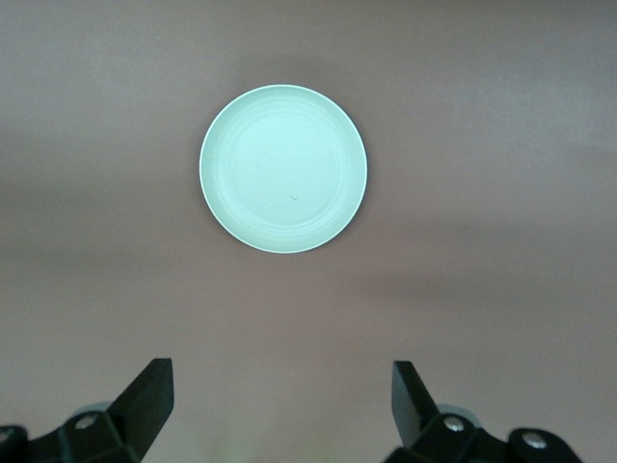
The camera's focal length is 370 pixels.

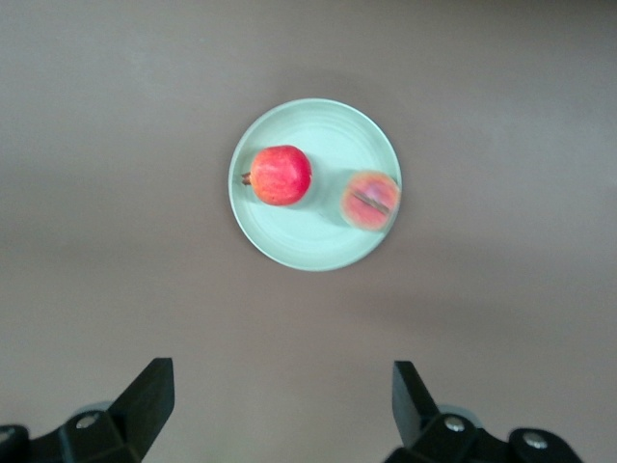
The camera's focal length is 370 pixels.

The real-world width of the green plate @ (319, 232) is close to 23 cm.
